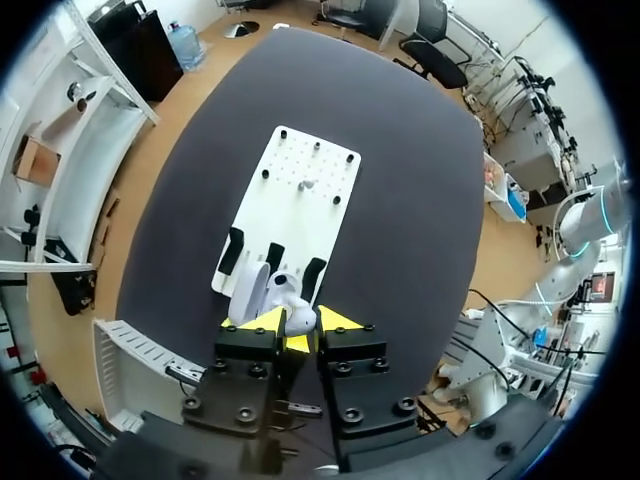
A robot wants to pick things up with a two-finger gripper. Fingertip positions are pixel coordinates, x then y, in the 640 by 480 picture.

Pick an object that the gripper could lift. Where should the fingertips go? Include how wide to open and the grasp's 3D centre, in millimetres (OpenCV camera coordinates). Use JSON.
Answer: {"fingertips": [[219, 275], [244, 226]], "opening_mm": 86, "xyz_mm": [-114, 27, 305]}

